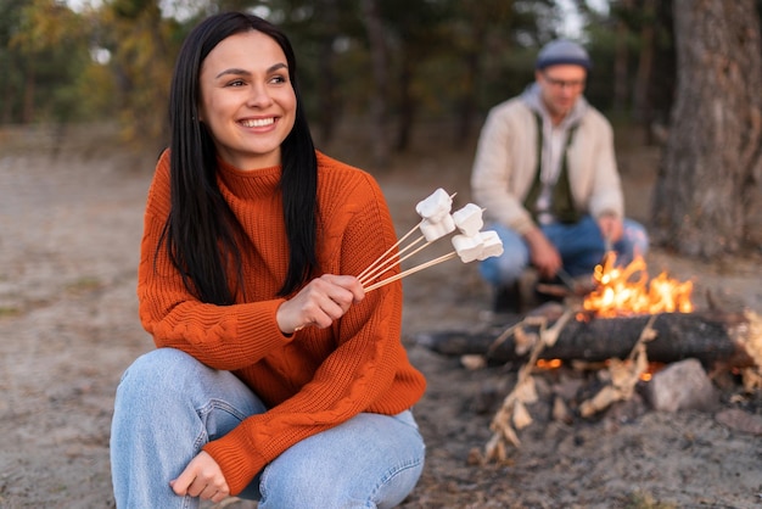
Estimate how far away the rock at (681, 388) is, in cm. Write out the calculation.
Edge pixels: (645, 393), (717, 393)
Real size: about 28.8 cm
Size in pixels = 717 - 645 = 72 px
Focal length: about 750 px
Depth = focal length * real size / size in pixels = 750 * 28.8 / 72 = 300.0 cm
